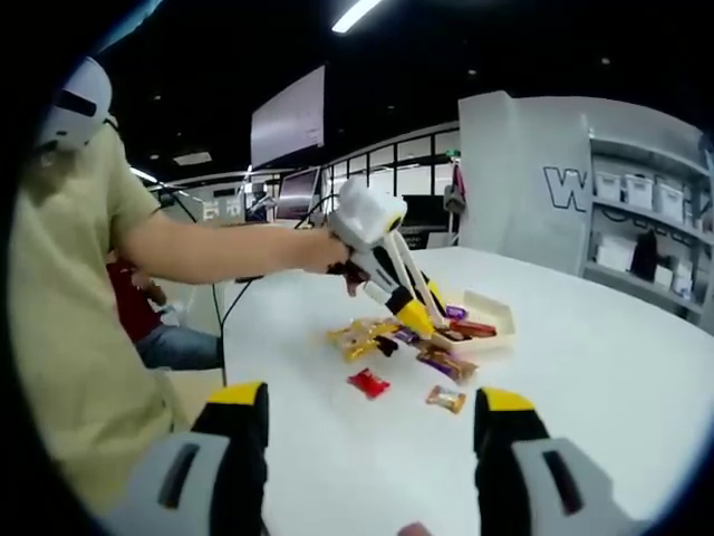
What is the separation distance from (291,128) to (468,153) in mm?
2442

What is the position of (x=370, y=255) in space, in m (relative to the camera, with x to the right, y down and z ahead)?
(0.004, -0.029, 0.286)

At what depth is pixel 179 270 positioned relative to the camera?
0.251m

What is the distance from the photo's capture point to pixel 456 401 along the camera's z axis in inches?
8.64

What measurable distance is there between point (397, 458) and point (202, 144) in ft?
16.381

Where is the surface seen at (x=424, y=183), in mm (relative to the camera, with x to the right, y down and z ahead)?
(1002, -1668, 3788)

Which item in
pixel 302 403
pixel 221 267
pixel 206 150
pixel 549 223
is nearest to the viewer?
pixel 302 403

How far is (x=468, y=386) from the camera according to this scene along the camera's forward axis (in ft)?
0.814

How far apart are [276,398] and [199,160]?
5645mm

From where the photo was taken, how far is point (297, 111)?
0.710 meters

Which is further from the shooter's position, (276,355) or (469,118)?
(469,118)

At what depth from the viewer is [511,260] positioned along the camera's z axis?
38.27 inches

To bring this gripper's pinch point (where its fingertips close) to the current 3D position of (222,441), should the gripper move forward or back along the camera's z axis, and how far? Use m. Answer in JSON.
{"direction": "back", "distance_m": 0.075}

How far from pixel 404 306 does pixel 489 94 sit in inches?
124.84

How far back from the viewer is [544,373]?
0.245m

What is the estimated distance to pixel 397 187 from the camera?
14.000ft

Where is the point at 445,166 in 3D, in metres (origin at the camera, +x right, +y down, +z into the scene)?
(1.268, -1.811, 3.337)

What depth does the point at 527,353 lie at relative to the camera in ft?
0.973

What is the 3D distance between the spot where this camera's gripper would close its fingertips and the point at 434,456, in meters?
0.121

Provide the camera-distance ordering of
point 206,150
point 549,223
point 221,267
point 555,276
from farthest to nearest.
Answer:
1. point 206,150
2. point 549,223
3. point 555,276
4. point 221,267

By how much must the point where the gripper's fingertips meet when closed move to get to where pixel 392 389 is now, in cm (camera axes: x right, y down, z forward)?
(1.8, 7.5, 12.7)

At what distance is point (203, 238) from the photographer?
0.261m

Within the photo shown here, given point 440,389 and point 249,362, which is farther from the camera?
point 249,362

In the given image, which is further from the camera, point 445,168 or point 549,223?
point 445,168

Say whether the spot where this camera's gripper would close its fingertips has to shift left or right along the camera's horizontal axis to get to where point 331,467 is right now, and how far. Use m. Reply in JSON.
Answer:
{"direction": "left", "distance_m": 0.042}

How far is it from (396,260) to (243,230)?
0.211m

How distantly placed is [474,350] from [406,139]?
4.475m
